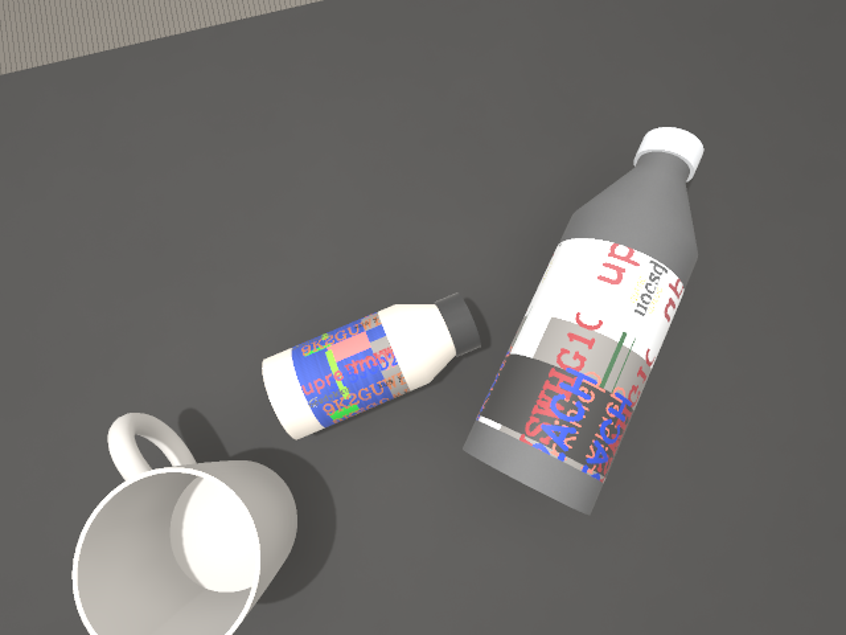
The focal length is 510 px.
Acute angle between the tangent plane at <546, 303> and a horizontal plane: 59°
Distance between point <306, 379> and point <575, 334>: 12.2 centimeters
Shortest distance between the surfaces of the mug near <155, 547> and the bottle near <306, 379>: 2.3 centimeters
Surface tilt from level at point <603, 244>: 31°
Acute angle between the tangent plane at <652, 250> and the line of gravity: 84°
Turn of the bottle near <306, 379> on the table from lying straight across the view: 23°
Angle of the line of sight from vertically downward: 10°
